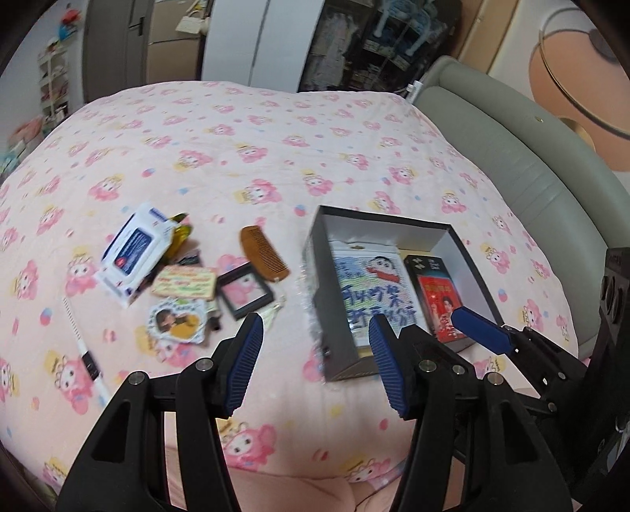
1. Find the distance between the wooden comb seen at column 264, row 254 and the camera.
Approx. 15.5 in.
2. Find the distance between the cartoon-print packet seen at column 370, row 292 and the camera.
Approx. 14.3 in.
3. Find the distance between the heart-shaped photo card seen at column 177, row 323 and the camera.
Approx. 11.1 in.
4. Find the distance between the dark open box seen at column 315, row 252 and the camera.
Approx. 14.3 in.
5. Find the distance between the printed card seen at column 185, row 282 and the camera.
Approx. 12.6 in.
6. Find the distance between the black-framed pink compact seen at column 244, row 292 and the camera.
Approx. 13.8 in.
